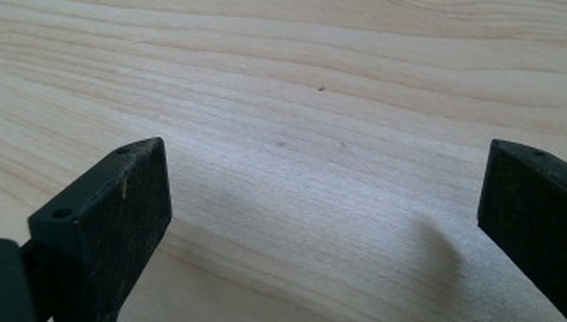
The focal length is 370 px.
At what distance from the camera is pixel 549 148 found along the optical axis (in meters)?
0.122

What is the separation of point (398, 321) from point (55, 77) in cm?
13.8

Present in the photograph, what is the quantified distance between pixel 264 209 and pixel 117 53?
0.274 ft

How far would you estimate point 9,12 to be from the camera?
14.9 cm

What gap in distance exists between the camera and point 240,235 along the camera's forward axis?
0.109 m

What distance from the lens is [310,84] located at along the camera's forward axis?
0.133m

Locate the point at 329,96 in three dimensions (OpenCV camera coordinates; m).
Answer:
(0.016, -0.023, 0.130)

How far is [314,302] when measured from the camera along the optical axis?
0.331ft

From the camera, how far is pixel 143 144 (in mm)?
87

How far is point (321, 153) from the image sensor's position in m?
0.121

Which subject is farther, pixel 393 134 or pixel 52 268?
pixel 393 134

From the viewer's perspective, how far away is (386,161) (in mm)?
119

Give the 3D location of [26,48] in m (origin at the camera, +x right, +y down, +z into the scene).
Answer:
(-0.097, -0.043, 0.141)

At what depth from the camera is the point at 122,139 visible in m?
0.123

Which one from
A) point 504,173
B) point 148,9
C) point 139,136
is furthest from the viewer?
point 148,9

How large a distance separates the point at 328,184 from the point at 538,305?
6.6 centimetres

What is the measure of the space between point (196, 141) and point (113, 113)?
3.1cm

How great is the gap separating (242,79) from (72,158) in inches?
2.41

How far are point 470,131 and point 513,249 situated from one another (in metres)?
0.054

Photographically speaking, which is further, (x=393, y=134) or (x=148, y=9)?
(x=148, y=9)

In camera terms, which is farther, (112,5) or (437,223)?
(112,5)

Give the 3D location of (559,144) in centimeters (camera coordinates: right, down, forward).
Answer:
(9.3, -0.5, 12.2)

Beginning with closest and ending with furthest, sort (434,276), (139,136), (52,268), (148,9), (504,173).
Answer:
(52,268)
(504,173)
(434,276)
(139,136)
(148,9)
